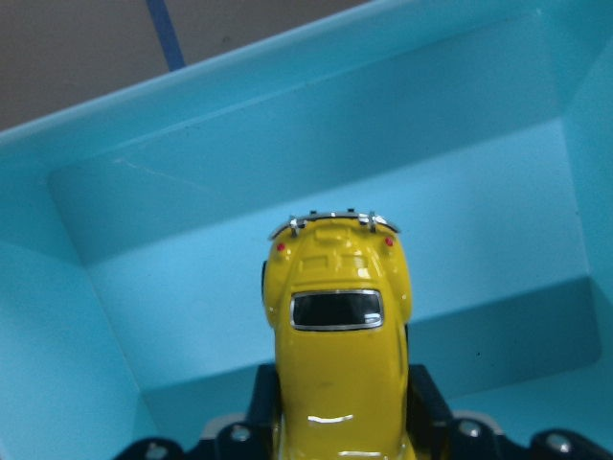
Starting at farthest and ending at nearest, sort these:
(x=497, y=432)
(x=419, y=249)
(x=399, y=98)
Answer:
(x=419, y=249), (x=399, y=98), (x=497, y=432)

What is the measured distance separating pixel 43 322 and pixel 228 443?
0.605 ft

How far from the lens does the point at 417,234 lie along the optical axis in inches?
10.56

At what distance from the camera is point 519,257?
0.880 feet

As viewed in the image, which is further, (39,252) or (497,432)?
(39,252)

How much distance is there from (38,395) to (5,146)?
0.128 metres

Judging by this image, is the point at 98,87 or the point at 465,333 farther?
the point at 465,333

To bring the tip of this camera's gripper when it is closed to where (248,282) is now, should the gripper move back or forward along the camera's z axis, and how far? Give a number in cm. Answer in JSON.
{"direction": "forward", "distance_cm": 12.1}

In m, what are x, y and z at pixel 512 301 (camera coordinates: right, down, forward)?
(0.126, 0.044, 0.275)

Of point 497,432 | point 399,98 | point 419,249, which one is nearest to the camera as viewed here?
point 497,432

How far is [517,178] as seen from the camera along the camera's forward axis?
257 mm

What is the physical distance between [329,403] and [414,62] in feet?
0.627

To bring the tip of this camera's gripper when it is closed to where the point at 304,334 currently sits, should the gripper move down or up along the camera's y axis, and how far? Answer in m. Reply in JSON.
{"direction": "up", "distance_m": 0.027}

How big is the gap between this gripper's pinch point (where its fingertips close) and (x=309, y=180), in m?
0.136

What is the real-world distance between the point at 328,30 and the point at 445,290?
0.180 meters

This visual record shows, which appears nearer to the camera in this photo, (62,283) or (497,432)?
(497,432)

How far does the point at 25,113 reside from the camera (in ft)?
0.873

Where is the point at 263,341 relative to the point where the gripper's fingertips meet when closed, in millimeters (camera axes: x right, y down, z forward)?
(-41, 15, 130)

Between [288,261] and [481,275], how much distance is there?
0.176 meters

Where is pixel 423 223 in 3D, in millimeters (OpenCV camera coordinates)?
(69, -4, 266)

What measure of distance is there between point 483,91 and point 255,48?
0.148 meters

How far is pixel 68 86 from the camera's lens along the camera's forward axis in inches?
10.27

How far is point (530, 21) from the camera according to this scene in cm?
23.7

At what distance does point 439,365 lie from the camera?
0.287 m

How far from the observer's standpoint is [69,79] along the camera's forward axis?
0.260 m

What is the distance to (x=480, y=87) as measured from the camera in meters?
0.246

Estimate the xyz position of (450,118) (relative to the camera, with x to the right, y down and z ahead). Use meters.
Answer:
(0.080, -0.063, 0.251)
